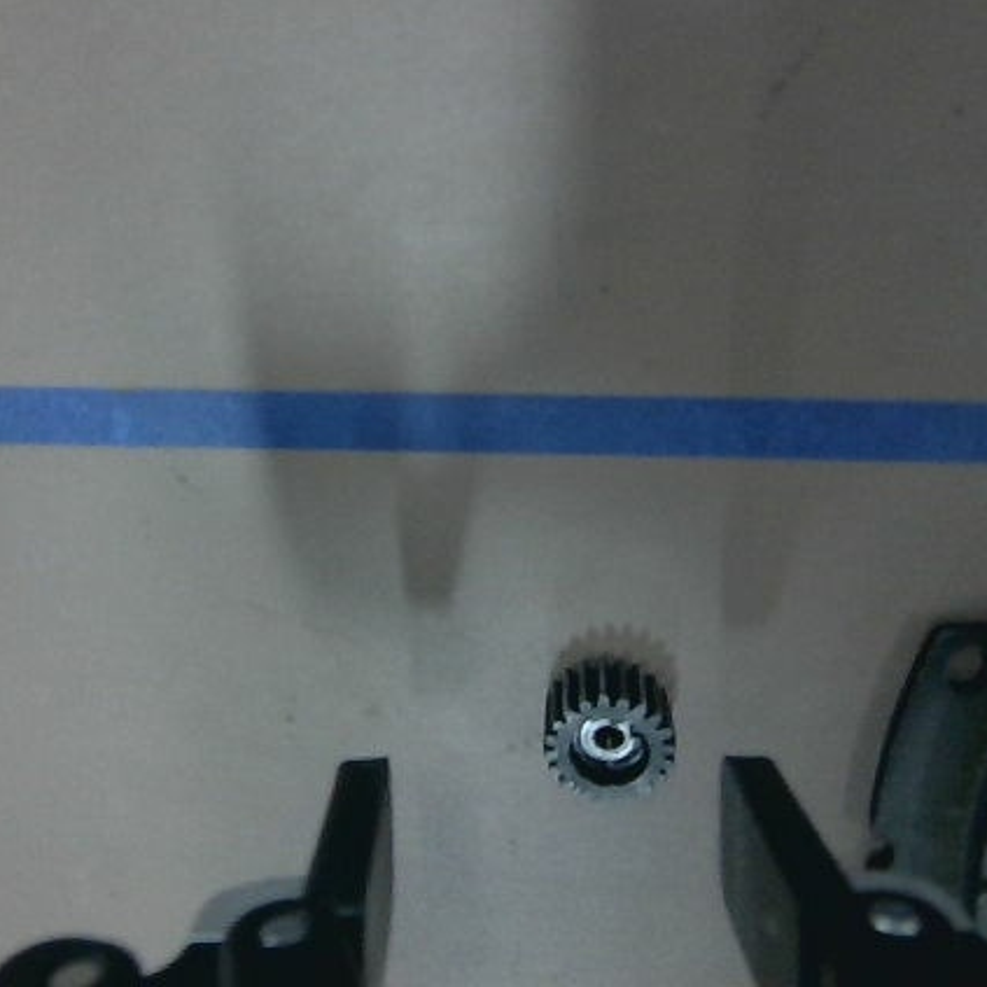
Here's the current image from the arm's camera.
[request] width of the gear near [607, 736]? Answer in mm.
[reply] 21 millimetres
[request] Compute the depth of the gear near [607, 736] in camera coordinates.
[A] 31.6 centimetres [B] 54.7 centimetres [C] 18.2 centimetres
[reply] [C] 18.2 centimetres
